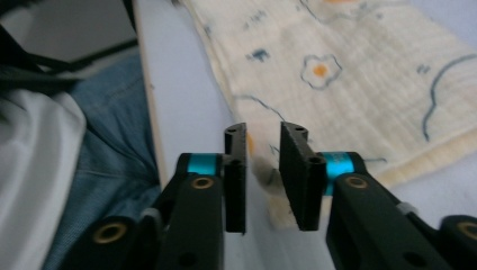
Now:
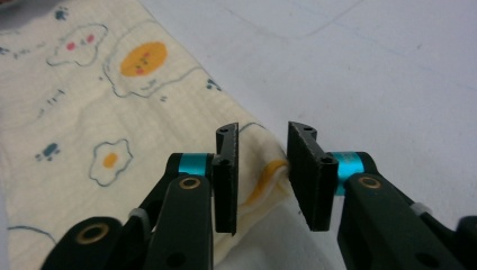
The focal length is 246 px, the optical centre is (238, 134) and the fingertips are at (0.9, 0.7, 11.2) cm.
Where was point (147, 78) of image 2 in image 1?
[357, 2]
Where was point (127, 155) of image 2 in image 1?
[336, 67]
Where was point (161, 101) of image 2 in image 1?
[376, 19]
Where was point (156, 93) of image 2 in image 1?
[371, 13]
